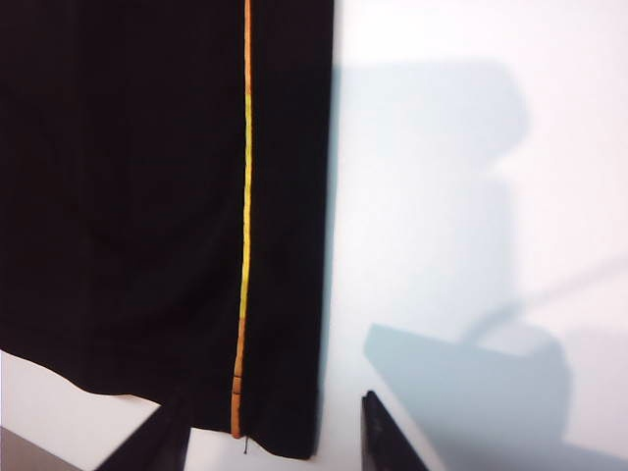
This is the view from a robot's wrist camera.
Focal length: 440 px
What's the camera's distance to the spot at 57,318?
Options: 105 mm | 214 mm
214 mm
How far is the spot at 85,90 away from the spot at 296,148?
Options: 105 mm | 287 mm | 475 mm | 173 mm
105 mm
In this picture, how far from the camera is the spot at 85,90?
Options: 188 mm | 367 mm
188 mm
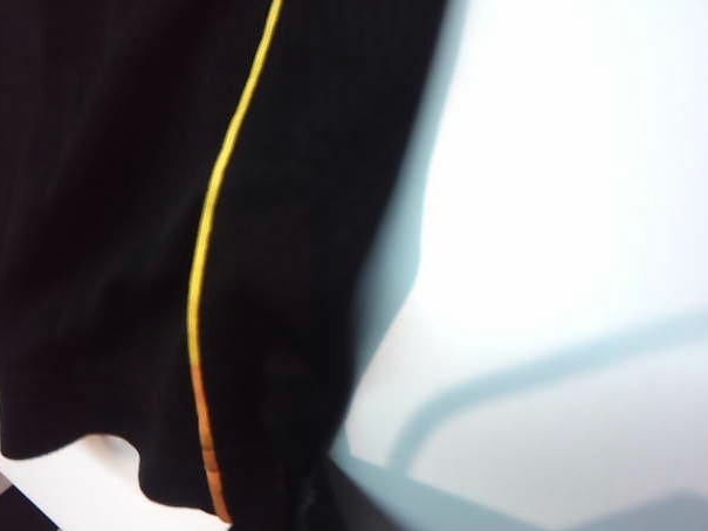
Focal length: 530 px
What's the camera's distance to the spot at 662,263?
Options: 74 mm | 46 mm
74 mm
How far is the spot at 658,322 away from the spot at 544,218?
21 mm.
In this picture, how far from the camera is the spot at 597,195?
Options: 28 mm | 55 mm | 77 mm | 39 mm
77 mm
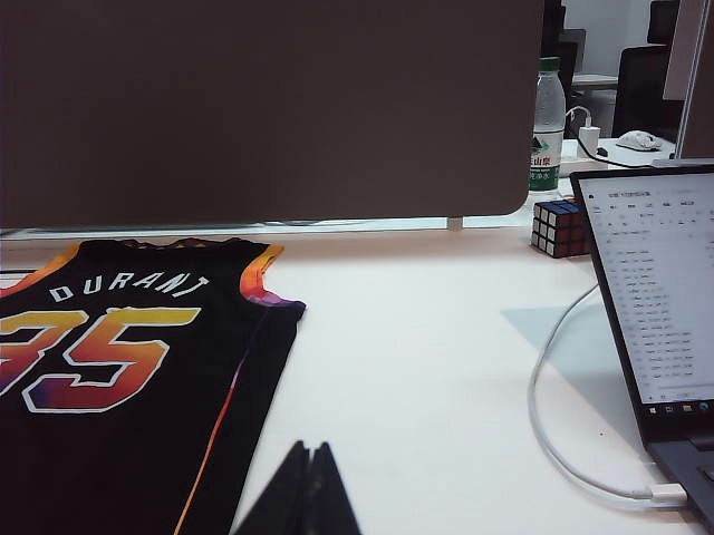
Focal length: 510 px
What's the camera's distance to the spot at 395,301?
Options: 326 mm | 547 mm | 194 mm
547 mm
How far is the spot at 240,97 away from the spot at 560,399?
Options: 537 mm | 1099 mm
537 mm
In this picture, how far from the camera is the spot at 560,399?
Options: 224 mm | 386 mm
386 mm
